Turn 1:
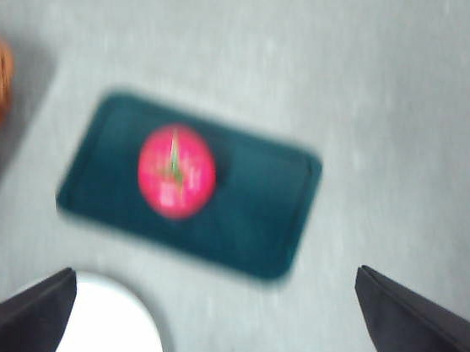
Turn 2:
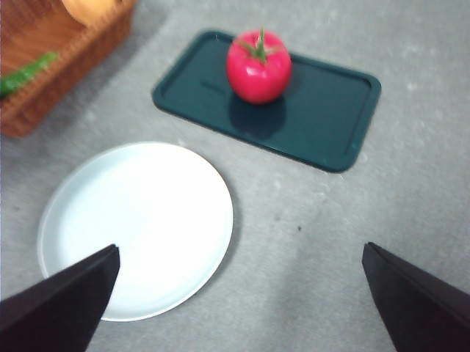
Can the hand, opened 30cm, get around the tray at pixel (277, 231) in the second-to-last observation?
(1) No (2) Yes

(2)

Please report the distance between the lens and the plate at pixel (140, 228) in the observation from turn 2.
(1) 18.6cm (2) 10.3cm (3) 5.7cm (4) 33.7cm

(4)

